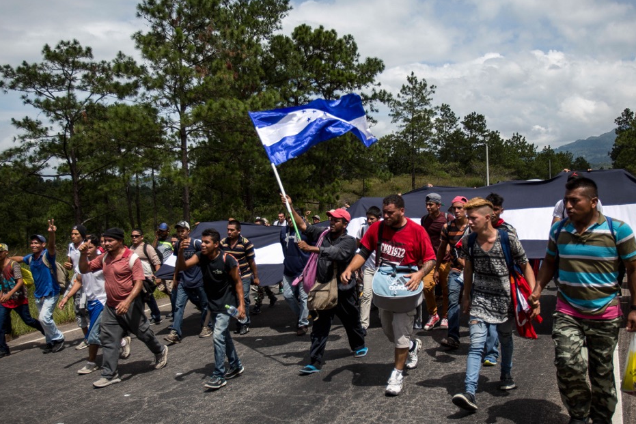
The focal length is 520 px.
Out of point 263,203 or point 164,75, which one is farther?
point 263,203

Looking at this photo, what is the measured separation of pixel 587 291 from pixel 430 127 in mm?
35615

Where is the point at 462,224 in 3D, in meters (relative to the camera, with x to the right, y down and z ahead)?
(1.81, 0.15, 6.47)

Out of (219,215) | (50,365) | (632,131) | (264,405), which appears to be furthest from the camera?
(632,131)

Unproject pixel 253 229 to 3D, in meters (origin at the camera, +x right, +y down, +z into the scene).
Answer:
(-1.32, 0.35, 10.71)

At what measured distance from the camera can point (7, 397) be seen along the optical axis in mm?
5956

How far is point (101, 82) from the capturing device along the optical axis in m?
24.0

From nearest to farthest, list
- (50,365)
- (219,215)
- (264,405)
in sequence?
1. (264,405)
2. (50,365)
3. (219,215)

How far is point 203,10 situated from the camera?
19712 mm

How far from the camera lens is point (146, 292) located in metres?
6.93

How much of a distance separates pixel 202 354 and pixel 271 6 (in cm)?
2956

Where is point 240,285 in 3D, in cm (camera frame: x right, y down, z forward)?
(-88, 84, 597)

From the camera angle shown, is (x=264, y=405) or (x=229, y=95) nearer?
(x=264, y=405)

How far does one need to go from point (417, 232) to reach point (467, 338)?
8.13 feet

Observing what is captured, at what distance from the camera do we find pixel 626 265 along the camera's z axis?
12.3ft

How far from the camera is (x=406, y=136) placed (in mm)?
38524

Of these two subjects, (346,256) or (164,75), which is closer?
(346,256)

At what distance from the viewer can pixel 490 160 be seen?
6589 cm

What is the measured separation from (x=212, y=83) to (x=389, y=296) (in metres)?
15.5

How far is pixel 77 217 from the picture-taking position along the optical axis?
25922 millimetres

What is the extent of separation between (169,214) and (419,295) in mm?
45733

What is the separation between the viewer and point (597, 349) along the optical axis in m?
3.81

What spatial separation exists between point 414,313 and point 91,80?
77.2ft
